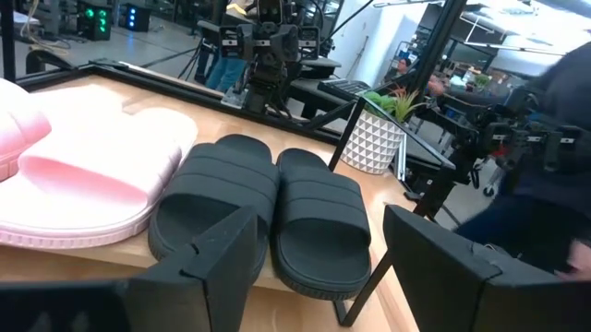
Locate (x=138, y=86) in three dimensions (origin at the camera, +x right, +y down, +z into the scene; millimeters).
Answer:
(-360, -186, 669)

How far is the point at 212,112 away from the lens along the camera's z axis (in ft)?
2.247

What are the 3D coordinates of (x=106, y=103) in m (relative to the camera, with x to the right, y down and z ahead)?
(-0.349, -0.119, 0.540)

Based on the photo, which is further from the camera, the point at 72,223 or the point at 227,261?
the point at 72,223

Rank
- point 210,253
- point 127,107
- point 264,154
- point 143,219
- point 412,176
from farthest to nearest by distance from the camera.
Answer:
1. point 412,176
2. point 127,107
3. point 264,154
4. point 143,219
5. point 210,253

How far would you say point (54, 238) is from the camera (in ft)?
0.663

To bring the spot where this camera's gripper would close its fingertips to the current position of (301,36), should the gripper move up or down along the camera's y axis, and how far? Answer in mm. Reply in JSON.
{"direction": "up", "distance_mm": 261}

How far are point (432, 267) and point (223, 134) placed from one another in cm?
55.9

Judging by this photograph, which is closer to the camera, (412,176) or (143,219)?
(143,219)

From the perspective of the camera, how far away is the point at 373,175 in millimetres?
663

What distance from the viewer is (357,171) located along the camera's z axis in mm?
654

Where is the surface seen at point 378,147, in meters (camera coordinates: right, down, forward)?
(0.173, -0.047, 0.645)

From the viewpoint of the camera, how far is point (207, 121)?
628 millimetres

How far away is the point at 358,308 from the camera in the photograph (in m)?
0.270

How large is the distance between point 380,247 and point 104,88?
0.604 metres

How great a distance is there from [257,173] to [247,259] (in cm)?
21.2

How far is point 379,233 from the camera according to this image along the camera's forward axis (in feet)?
1.482

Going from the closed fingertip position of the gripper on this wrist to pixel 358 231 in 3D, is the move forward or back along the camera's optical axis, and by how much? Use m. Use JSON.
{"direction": "forward", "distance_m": 0.159}

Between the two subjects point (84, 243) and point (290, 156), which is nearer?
point (84, 243)

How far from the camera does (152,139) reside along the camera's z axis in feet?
0.997

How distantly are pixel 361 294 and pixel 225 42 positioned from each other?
492mm

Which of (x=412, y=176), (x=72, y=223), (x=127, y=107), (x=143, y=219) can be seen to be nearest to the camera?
(x=72, y=223)

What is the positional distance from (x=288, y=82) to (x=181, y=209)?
53.2 centimetres

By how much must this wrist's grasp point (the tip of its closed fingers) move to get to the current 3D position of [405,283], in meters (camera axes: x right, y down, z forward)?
(0.023, 0.016, -0.018)

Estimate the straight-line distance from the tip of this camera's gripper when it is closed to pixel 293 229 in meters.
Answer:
0.158

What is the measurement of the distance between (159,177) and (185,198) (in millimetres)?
42

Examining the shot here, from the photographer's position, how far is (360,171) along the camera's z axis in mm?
660
